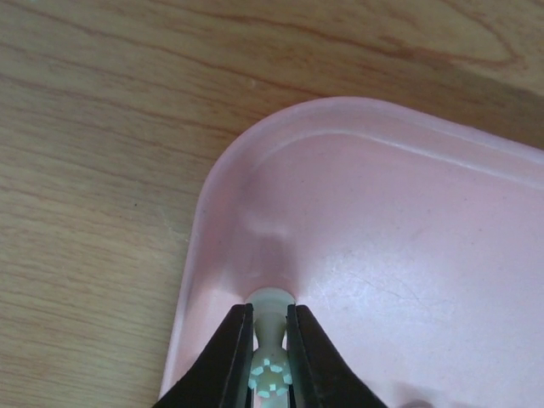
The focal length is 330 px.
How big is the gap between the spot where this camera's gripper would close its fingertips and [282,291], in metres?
0.011

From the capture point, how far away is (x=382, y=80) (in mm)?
79

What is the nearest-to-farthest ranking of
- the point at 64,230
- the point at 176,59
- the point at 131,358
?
the point at 176,59
the point at 64,230
the point at 131,358

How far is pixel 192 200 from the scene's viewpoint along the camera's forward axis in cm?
9.4

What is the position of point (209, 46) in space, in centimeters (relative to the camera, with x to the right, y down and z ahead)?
(-1.4, -3.7, 7.7)

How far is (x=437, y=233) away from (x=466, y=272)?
18 mm

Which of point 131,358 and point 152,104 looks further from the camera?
point 131,358

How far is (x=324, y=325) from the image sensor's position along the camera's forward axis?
0.356ft

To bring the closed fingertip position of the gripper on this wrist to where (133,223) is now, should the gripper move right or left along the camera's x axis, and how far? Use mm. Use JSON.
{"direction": "left", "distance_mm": 41}

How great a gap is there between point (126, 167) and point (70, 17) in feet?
0.120

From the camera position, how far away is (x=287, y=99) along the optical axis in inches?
3.20

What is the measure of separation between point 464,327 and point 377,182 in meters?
0.062

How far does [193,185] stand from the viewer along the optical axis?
92 mm

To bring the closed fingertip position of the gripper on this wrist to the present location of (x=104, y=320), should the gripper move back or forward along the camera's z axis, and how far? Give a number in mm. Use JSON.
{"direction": "forward", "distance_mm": 20}

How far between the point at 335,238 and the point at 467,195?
3.7 centimetres

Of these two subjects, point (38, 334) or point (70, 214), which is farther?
point (38, 334)

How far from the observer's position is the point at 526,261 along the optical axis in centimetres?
9.6

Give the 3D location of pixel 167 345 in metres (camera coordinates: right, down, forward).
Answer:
(-0.037, 0.050, 0.119)

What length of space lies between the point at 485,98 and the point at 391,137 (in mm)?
25

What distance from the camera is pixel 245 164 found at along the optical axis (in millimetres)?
83

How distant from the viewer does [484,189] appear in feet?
0.283

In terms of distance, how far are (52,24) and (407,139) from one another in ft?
0.286

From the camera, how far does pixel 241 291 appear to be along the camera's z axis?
104 millimetres

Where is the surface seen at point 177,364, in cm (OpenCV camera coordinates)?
(-3.0, 5.2, 10.8)

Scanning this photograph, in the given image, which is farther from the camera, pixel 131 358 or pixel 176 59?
pixel 131 358

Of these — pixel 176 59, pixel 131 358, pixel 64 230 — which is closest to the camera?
pixel 176 59

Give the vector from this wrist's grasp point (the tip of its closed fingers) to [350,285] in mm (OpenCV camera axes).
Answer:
(24, -10, 6)
